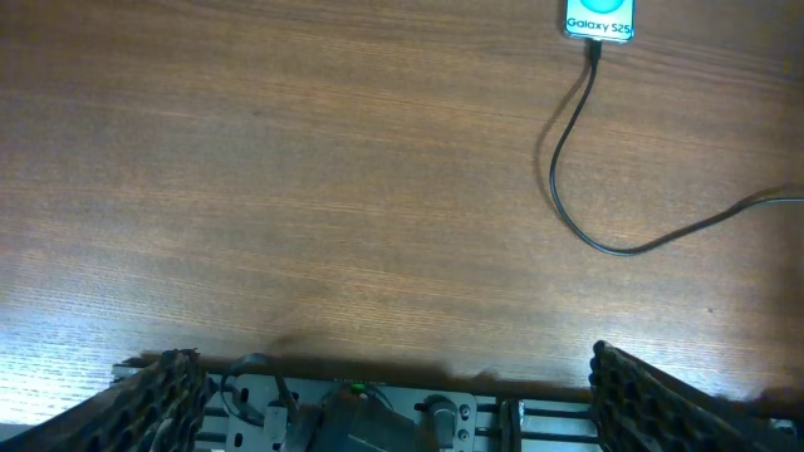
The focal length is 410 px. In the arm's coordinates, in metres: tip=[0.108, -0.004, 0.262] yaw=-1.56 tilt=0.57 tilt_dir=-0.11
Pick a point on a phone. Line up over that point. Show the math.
Phone: at (598, 19)
Going straight down, the gripper lands at: (378, 297)
Offset right in the image ≈ 0.213 m
Offset up in the image ≈ 0.274 m
Image right, in the arm's axes = (cos(yaw), sin(yaw)) = (cos(-1.56), sin(-1.56)) = (0.011, -1.000)
Image up, in the arm's axes = (-sin(yaw), cos(yaw)) = (1.000, 0.011)
Move = offset right × image right + offset up × image up = 0.213 × (0.011, -1.000) + 0.274 × (1.000, 0.011) = (0.276, -0.210) m
New position = tip + move = (0.108, -0.004) + (0.276, -0.210) = (0.384, -0.214) m
Distance to move = √(0.276² + (-0.210)²) = 0.347 m
Lined up already (within 0.02 m)? 0.347 ≥ 0.02, so no
